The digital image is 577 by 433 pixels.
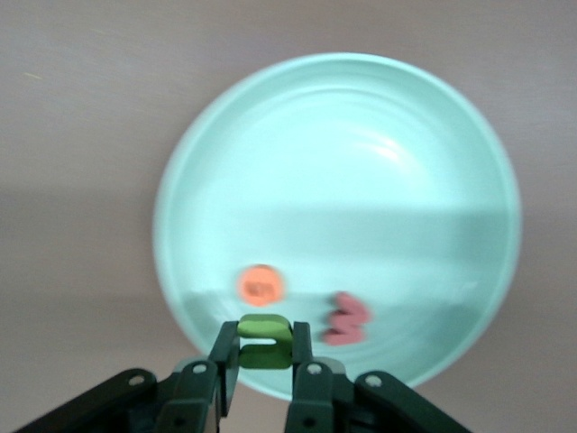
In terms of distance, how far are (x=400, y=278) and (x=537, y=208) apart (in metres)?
0.099

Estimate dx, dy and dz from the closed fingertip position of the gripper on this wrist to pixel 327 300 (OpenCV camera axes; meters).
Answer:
(0.034, -0.008, 0.054)

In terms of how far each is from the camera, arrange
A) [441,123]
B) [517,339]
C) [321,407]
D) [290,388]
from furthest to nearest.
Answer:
[517,339] > [290,388] > [441,123] > [321,407]

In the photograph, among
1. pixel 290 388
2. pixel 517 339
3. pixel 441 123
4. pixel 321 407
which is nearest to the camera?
pixel 321 407

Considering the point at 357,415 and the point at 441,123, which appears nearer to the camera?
the point at 357,415

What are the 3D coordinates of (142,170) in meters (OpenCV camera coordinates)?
(-0.087, -0.028, 0.205)

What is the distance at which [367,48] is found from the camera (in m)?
0.199

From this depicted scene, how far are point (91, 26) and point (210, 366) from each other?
0.190 meters

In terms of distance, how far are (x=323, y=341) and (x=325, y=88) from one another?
0.497ft

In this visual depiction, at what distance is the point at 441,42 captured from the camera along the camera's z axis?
7.87 inches

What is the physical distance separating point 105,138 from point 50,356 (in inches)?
5.73

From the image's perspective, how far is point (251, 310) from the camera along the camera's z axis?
214mm

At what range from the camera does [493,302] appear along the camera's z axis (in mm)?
202

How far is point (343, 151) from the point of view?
0.202 metres

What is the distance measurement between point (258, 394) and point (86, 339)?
117mm

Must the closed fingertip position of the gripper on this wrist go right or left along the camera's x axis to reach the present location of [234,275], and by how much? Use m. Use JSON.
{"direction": "left", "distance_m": 0.023}

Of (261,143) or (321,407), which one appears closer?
(321,407)

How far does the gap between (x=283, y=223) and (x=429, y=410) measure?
0.425ft

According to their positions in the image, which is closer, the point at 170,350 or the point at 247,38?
the point at 247,38

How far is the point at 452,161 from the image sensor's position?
0.652 feet

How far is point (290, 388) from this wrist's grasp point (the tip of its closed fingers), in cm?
6.8

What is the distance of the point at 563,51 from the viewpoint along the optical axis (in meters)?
0.204

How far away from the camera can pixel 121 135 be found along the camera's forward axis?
0.659 feet

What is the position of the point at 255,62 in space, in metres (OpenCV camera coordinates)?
(-0.020, -0.088, 0.197)

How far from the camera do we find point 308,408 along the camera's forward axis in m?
0.093

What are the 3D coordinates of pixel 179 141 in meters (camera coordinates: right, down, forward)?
(-0.065, -0.045, 0.203)

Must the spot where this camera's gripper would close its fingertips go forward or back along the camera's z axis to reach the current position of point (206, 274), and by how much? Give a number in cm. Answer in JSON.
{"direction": "forward", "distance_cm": 4.2}
